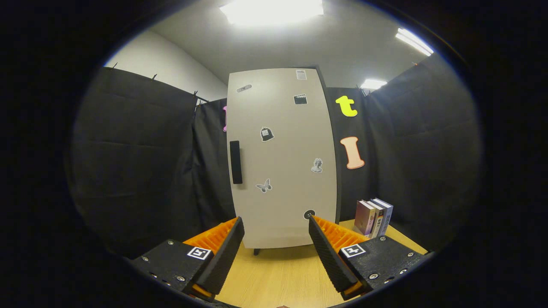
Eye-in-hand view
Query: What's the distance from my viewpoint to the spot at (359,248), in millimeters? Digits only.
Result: 61
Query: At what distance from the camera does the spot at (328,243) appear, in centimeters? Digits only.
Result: 8.7
